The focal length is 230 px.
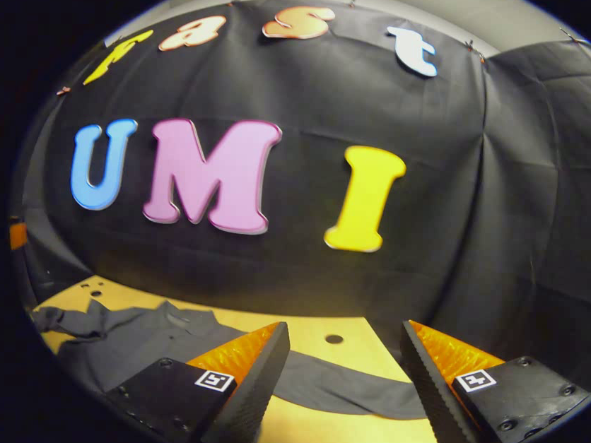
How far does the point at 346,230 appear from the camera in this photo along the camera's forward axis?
1.910ft

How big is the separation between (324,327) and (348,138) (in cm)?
60.9

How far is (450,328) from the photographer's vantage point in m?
0.52

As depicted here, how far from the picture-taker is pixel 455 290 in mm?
543

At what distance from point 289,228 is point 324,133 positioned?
0.932ft

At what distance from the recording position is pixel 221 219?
557mm

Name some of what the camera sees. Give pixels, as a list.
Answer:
- yellow tabletop (322, 434)

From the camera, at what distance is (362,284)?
0.64 metres

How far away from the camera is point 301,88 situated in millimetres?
488

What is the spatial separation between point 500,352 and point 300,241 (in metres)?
0.69

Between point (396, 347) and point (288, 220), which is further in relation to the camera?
point (396, 347)

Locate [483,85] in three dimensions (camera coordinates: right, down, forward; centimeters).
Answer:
(65.8, -61.5, 47.7)

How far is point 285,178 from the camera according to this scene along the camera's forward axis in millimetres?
541

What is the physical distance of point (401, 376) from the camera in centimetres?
37.1

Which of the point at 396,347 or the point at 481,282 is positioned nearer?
the point at 481,282

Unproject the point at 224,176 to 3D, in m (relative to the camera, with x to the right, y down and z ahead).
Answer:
(-0.178, -0.122, 0.530)

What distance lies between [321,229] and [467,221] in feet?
1.57
